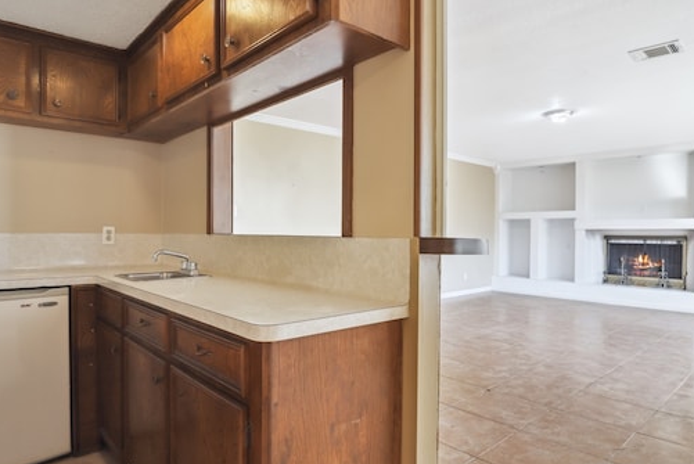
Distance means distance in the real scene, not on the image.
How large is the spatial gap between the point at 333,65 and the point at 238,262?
1130mm

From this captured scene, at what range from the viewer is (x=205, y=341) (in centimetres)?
131

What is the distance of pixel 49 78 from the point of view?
238 centimetres

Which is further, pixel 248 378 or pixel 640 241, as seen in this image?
pixel 640 241

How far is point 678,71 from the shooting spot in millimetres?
3605

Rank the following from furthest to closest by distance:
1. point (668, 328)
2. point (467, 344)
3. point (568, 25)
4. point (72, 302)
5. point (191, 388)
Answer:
point (668, 328)
point (467, 344)
point (568, 25)
point (72, 302)
point (191, 388)

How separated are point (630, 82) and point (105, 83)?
4189 mm

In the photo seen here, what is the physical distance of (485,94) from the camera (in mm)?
4237

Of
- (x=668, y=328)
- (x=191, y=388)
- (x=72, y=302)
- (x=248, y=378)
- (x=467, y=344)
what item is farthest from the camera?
(x=668, y=328)

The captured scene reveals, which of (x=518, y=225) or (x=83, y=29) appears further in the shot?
(x=518, y=225)

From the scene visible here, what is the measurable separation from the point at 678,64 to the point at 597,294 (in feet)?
16.1

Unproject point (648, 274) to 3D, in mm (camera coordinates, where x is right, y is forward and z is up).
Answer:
(4961, 7440, -698)

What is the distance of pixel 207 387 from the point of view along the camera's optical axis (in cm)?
131

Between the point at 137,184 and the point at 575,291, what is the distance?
7315mm

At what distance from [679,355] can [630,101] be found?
2497mm

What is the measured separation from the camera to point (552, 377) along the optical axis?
3524mm

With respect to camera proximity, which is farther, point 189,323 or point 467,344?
point 467,344

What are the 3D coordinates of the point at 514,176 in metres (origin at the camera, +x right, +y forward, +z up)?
(3.36, 8.89, 1.13)

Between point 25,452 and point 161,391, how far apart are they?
1.06 metres

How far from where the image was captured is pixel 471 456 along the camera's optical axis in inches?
90.8

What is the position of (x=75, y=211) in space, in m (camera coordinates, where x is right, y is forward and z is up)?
(-1.76, 2.71, 0.14)

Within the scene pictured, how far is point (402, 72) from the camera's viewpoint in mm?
1447

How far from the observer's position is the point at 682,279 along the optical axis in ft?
23.2
